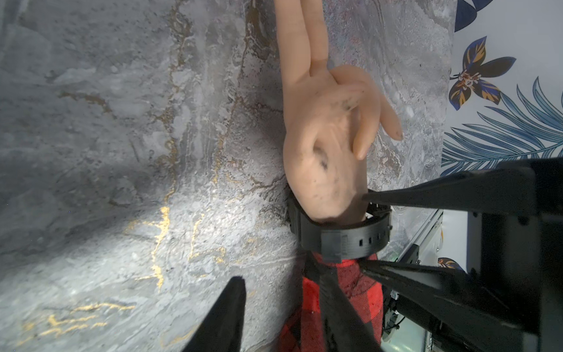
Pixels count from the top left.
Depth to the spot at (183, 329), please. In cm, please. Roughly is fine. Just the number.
15
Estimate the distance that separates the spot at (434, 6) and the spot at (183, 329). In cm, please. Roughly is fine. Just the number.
49
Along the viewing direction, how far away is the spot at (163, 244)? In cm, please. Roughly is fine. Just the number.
13
